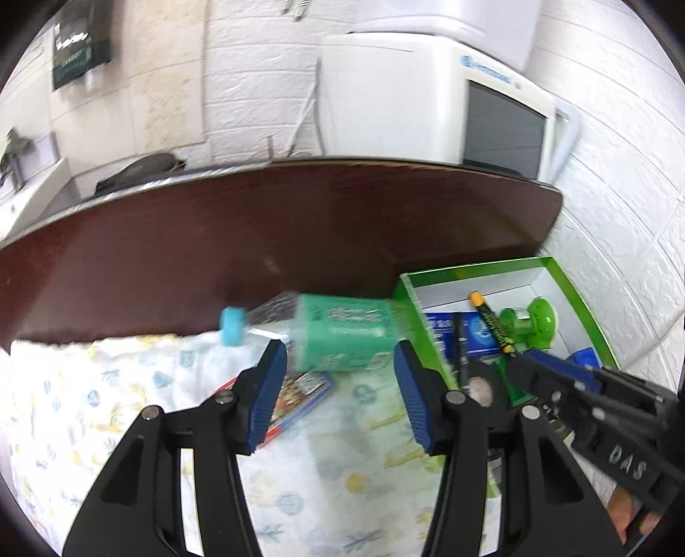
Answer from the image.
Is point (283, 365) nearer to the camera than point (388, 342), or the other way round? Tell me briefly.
Point (283, 365) is closer to the camera.
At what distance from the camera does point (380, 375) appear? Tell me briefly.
That's 23.2cm.
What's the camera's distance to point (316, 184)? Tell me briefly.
It's roughly 14.7cm from the lens.
